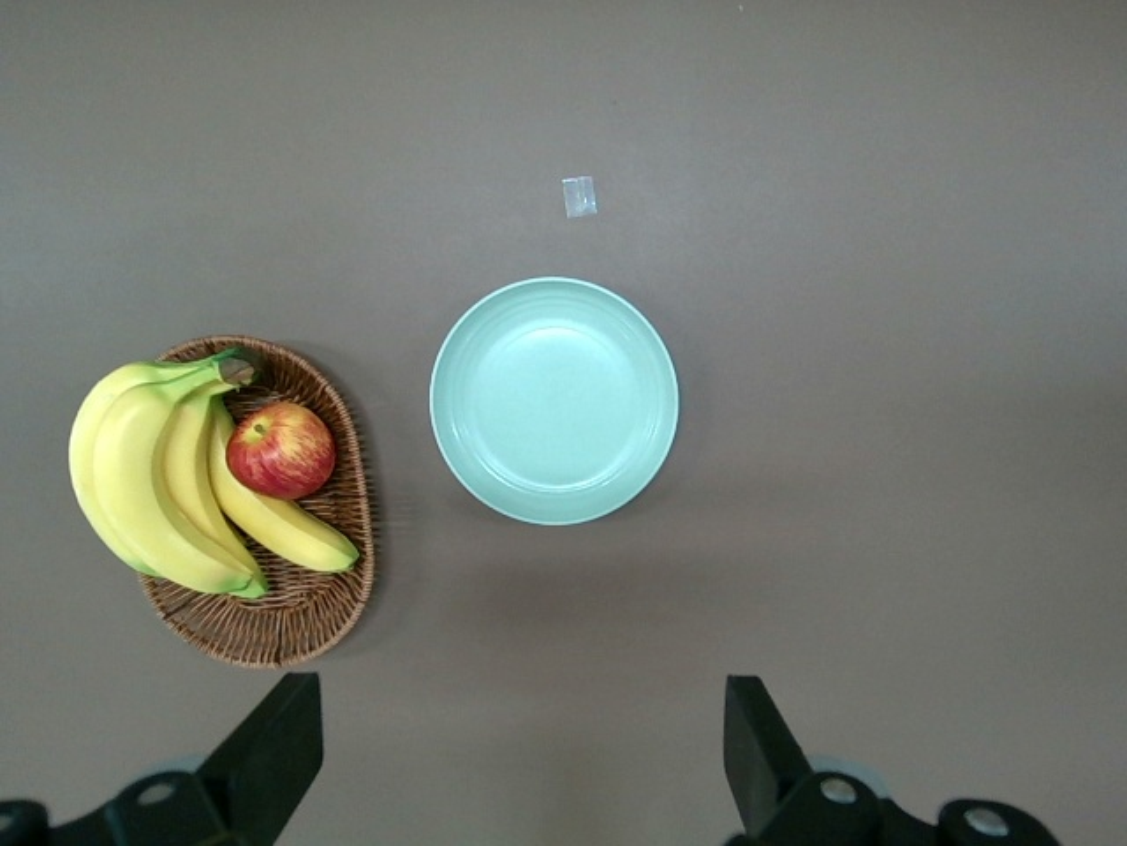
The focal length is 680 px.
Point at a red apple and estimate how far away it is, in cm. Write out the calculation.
Location: (279, 450)
Endpoints: (236, 427), (329, 474)
Size in pixels = √((329 - 236)² + (474 - 427)²) = 104 px
Real size ≈ 7.8 cm
Distance = focal length × real size / size in pixels = 680 × 7.8 / 104 = 51.0 cm
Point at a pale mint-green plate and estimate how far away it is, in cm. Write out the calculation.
Location: (553, 379)
Endpoints: (430, 400), (677, 400)
Size in pixels = 677 - 430 = 247 px
Real size ≈ 19.6 cm
Distance = focal length × real size / size in pixels = 680 × 19.6 / 247 = 54.0 cm
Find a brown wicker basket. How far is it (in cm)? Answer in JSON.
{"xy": [307, 608], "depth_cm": 59.1}
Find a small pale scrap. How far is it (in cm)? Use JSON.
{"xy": [581, 203], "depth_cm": 54.5}
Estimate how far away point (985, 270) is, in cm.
53.9
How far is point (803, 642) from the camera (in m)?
0.588
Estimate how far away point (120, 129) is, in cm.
55.3
